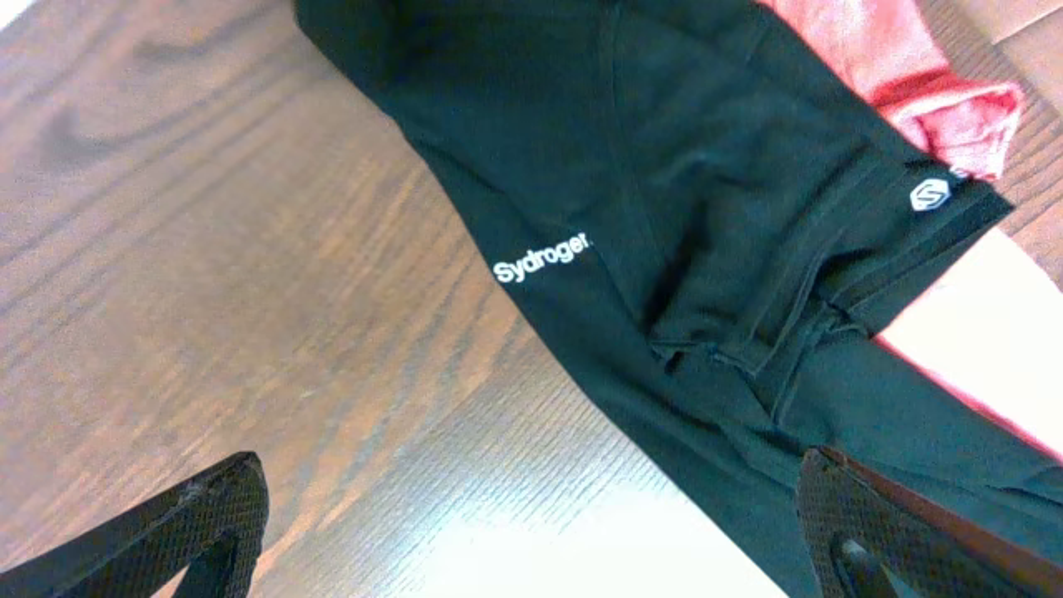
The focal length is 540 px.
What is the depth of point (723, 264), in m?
0.296
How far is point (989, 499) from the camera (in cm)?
31.0
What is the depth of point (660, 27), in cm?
30.1
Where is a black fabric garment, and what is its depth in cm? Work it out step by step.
Location: (681, 183)
Opposite edges: (580, 383), (859, 101)
Size in pixels = √((859 − 580)² + (383 − 101)²) = 397 px
Physical size ≈ 22.2 cm
Distance = focal length × physical size ÷ size in pixels = 540 × 22.2 ÷ 397 = 30.2 cm
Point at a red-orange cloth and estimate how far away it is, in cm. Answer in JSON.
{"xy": [954, 113], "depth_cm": 29.7}
